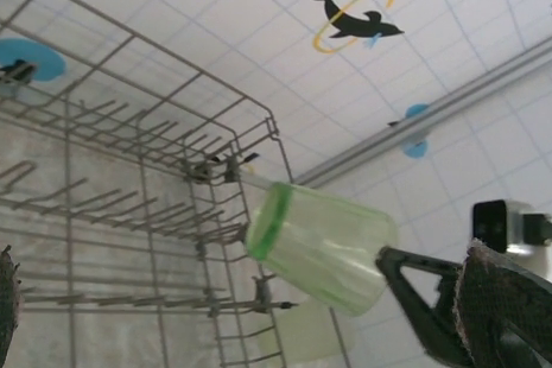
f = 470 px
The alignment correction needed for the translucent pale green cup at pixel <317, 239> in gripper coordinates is 5.7 centimetres to the right and 15.3 centimetres down.
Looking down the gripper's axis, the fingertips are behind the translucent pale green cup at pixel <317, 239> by 18.0 centimetres.
